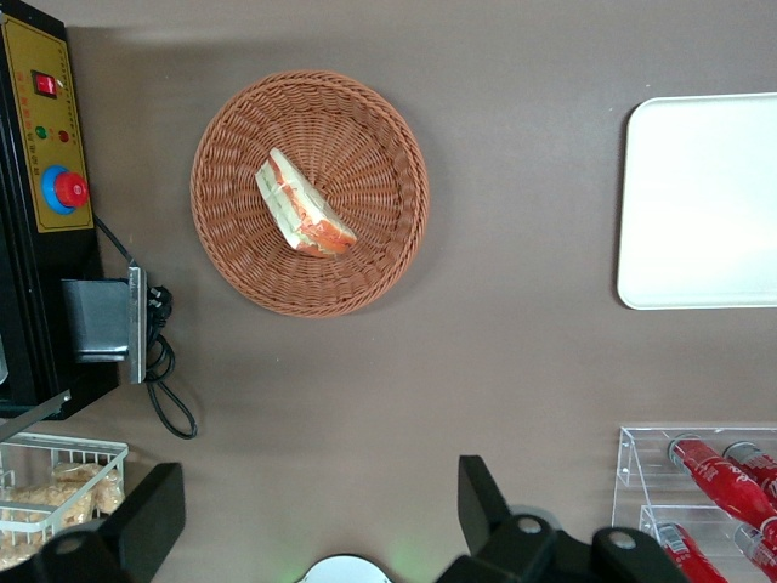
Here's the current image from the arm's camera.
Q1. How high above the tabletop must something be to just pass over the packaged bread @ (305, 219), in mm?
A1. Its top is 124 mm up.

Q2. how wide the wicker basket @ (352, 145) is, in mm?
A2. roughly 287 mm

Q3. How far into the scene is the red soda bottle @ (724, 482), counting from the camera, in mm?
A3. Estimated at 562 mm.

